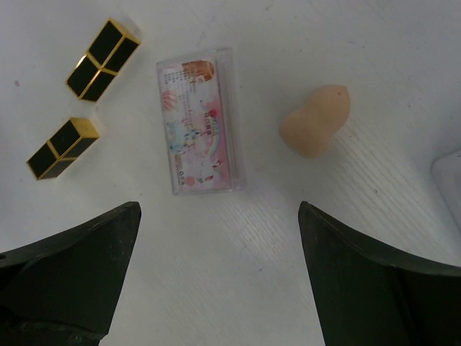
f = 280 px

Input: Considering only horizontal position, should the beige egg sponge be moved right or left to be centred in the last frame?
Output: left
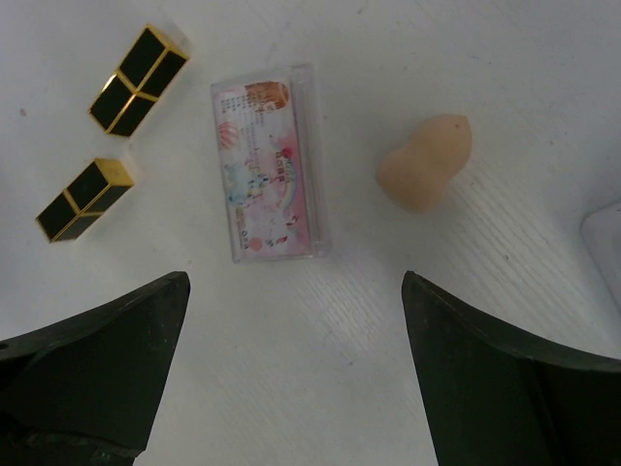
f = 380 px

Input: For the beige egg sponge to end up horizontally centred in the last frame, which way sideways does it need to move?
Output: left
